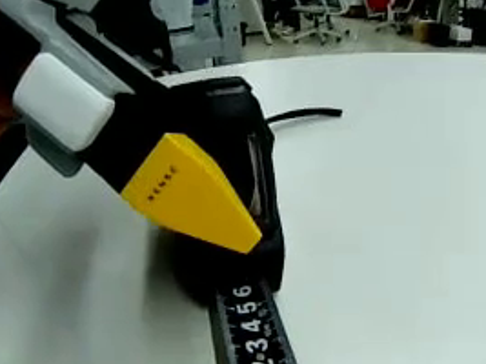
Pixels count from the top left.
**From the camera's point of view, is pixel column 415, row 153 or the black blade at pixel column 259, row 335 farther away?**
pixel column 415, row 153

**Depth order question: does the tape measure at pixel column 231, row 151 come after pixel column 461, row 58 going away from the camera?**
no

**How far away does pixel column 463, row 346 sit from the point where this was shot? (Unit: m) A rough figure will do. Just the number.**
0.13

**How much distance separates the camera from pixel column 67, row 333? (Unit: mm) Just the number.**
160

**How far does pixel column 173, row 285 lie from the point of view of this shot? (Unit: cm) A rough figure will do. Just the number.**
18

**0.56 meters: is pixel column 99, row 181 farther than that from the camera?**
no

